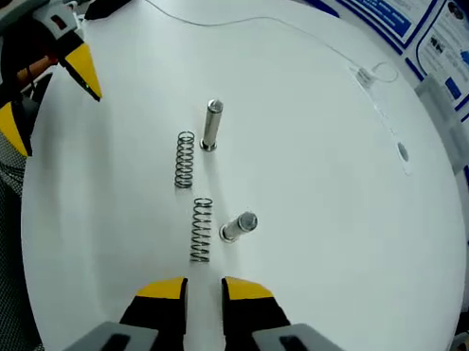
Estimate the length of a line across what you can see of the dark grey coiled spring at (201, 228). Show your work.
Actual size: about 5.5 cm
Edge pixels: (199, 261), (203, 197)
Apparent size = sqrt((203 - 199)^2 + (261 - 197)^2) = 64 px
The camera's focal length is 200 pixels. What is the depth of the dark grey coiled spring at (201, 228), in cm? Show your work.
Distance from the camera = focal length * actual size / apparent size = 200 * 5.5 / 64 = 17.2 cm
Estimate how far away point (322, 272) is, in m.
0.158
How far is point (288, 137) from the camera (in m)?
0.208
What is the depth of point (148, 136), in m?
0.192
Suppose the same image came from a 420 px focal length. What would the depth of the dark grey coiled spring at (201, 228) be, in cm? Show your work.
Distance from the camera = focal length * actual size / apparent size = 420 * 5.5 / 64 = 36.1 cm
